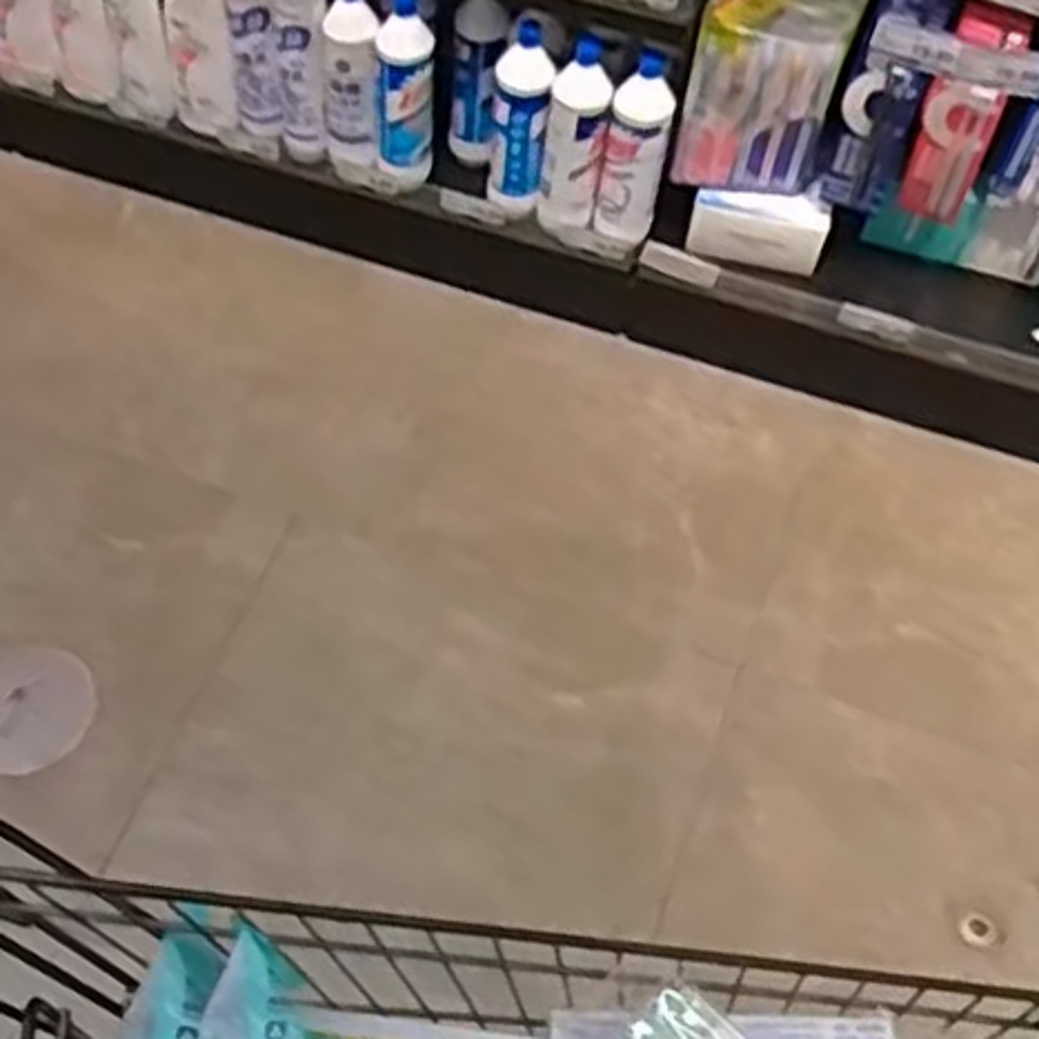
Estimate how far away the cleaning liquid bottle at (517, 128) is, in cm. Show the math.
Opposite edges: (532, 18), (505, 211)
Physical span ≈ 22.8 cm
Apparent span = sqrt((532 - 505)^2 + (211 - 18)^2) = 195 px
Focal length ≈ 1280 px
Depth = focal length * physical span / apparent span = 1280 * 22.8 / 195 = 149.7 cm
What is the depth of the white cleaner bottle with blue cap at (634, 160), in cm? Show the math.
Opposite edges: (654, 52), (618, 244)
Physical span ≈ 22.7 cm
Apparent span = sqrt((654 - 618)^2 + (244 - 52)^2) = 195 px
Depth = focal length * physical span / apparent span = 1280 * 22.7 / 195 = 149.0 cm
